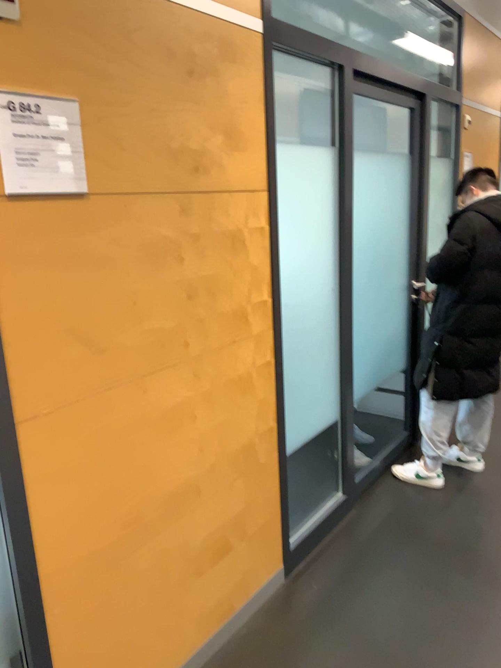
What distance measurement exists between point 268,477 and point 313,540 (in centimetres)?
54

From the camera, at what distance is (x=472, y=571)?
2.28 meters

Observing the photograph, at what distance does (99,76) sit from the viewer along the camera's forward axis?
1352 mm

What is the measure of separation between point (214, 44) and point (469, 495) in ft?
7.99

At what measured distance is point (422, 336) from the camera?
303 centimetres

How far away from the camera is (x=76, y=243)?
1342mm

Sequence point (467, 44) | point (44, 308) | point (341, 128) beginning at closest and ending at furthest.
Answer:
point (44, 308), point (341, 128), point (467, 44)

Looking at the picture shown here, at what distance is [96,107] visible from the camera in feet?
4.44

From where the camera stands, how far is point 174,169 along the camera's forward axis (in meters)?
1.60

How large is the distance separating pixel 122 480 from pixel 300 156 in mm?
1372

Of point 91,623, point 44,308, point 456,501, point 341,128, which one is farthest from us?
point 456,501

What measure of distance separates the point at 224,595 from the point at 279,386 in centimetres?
79

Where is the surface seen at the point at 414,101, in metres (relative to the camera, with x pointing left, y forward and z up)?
(-0.88, 2.94, 1.19)

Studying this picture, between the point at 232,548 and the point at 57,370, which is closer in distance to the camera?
the point at 57,370

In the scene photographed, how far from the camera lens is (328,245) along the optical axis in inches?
98.3

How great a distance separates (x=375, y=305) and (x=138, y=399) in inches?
74.3

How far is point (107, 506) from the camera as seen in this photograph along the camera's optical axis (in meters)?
1.51

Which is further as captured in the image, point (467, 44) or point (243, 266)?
point (467, 44)

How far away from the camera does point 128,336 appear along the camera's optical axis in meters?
1.51

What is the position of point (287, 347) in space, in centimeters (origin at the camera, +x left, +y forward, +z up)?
(-15, 222, -8)

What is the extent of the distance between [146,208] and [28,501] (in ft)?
2.63

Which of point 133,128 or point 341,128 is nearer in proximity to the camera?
point 133,128

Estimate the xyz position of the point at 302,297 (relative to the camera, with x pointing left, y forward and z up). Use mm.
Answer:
(-222, 2309, 121)
